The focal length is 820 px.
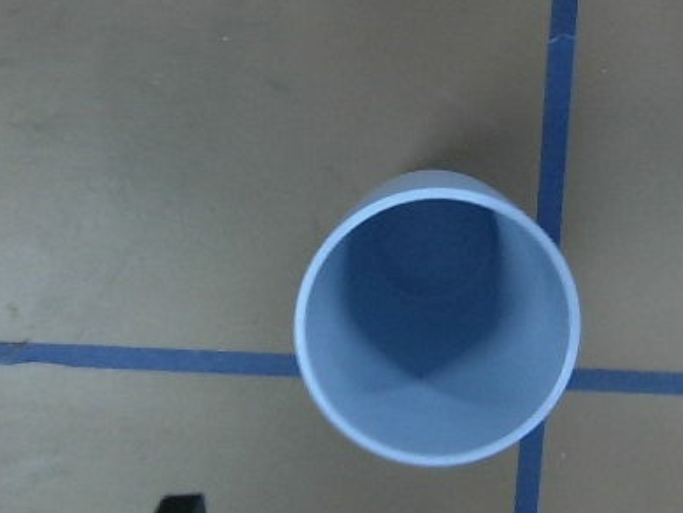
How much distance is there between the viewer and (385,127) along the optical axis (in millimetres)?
312

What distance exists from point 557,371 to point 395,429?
0.050 meters

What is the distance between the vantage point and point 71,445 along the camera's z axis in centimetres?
35.7

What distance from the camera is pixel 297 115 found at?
31.3cm

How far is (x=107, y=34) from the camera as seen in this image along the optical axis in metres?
0.313

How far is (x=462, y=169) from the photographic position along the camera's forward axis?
12.32 inches

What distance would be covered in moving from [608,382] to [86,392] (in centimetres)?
21.5

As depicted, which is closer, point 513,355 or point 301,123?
point 513,355

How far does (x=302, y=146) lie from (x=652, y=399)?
174 mm

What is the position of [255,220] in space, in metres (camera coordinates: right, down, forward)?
(-0.034, -0.014, 0.325)

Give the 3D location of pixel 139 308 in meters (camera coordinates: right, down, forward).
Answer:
(-0.082, 0.021, 0.339)

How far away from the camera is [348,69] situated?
30.7 centimetres

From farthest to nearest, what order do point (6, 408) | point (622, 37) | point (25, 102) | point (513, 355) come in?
point (6, 408) > point (25, 102) > point (622, 37) > point (513, 355)

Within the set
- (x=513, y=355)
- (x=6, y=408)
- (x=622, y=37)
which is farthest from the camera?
(x=6, y=408)

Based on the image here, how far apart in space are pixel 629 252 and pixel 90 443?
0.775 ft

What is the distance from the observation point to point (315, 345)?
9.27 inches

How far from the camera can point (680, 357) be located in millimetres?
324

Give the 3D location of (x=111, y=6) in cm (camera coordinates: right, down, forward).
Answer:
(-8.7, -9.5, 31.0)

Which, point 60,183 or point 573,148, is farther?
point 60,183

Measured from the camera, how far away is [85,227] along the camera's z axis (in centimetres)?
33.2

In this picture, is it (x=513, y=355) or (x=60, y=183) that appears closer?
(x=513, y=355)

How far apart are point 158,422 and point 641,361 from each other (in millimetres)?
200

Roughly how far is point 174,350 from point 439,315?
111 millimetres
